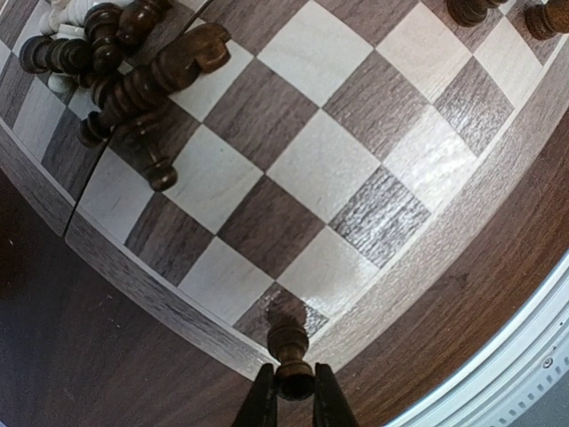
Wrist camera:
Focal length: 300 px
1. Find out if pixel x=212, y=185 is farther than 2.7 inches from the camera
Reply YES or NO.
YES.
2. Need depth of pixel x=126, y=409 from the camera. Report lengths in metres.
Close to 0.179 metres.
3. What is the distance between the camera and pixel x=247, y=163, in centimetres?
Its depth is about 10.5 centimetres.
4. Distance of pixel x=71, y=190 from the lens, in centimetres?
10.7 centimetres from the camera.
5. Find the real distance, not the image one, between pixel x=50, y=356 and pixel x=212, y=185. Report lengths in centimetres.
The distance is about 21.2 centimetres.
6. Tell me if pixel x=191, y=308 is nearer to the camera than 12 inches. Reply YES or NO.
YES.
